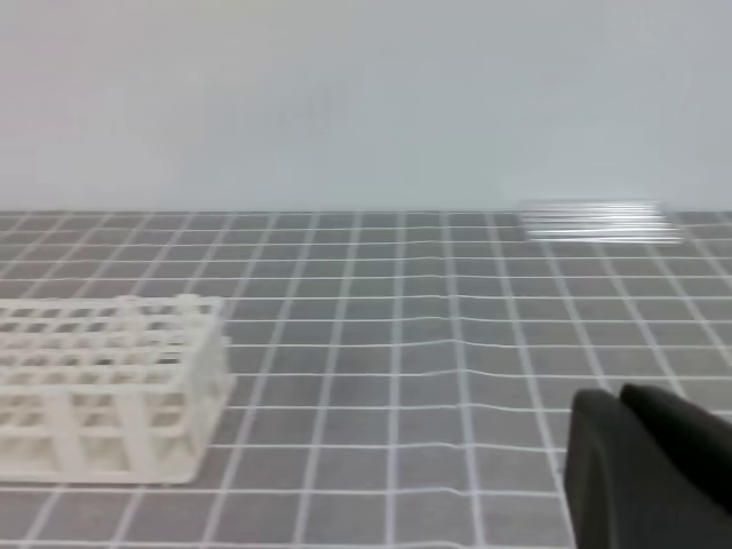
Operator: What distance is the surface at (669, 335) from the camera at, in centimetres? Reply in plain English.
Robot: The surface at (669, 335) appears at a camera distance of 51.9 centimetres.
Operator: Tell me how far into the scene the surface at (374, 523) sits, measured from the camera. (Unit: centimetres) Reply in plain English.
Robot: In this image, the depth of the surface at (374, 523) is roughly 36.7 centimetres.
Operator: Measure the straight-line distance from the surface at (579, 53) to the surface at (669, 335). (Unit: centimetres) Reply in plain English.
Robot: A string stretched from the surface at (579, 53) to the surface at (669, 335) would measure 30.6 centimetres.
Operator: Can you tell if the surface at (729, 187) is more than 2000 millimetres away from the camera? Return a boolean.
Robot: false
